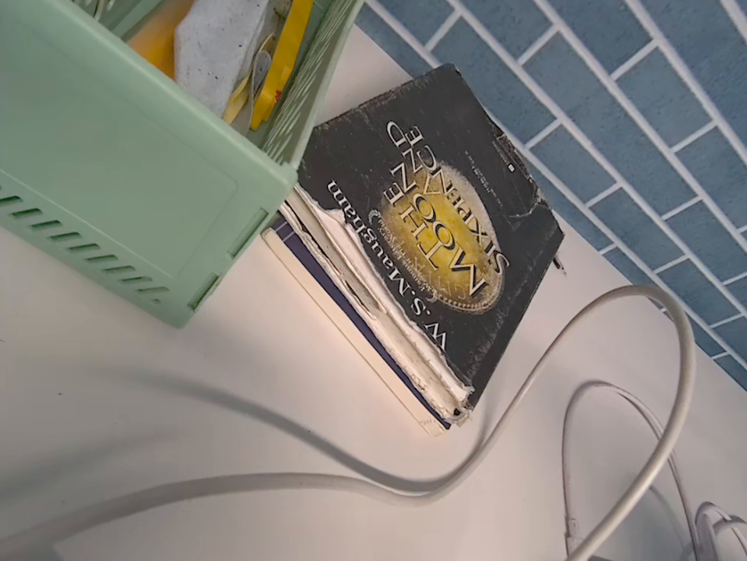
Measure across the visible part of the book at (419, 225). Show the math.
Real span: about 14.7 cm
Edge pixels: (330, 120), (512, 333)
Span in pixels = sqrt((512 - 330)^2 + (333 - 120)^2) = 280 px
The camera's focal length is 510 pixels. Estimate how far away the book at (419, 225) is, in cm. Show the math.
Distance = focal length * real span / span in pixels = 510 * 14.7 / 280 = 26.8 cm
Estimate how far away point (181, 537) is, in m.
0.173
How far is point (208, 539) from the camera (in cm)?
17.8
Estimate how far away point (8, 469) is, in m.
0.151
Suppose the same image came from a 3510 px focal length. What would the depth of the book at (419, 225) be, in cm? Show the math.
Distance = focal length * real span / span in pixels = 3510 * 14.7 / 280 = 184.3 cm
